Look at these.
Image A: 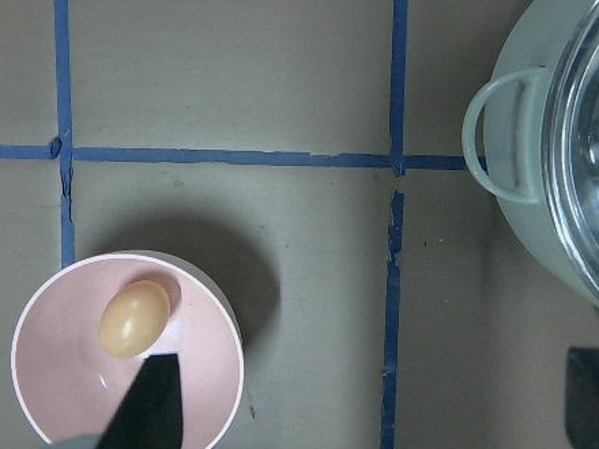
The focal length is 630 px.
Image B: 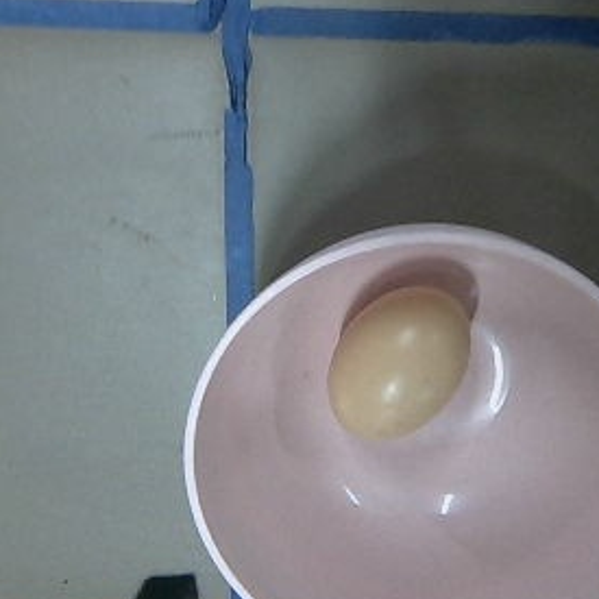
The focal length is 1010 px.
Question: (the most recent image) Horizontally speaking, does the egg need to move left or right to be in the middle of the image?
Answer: left

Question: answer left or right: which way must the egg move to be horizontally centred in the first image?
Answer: right

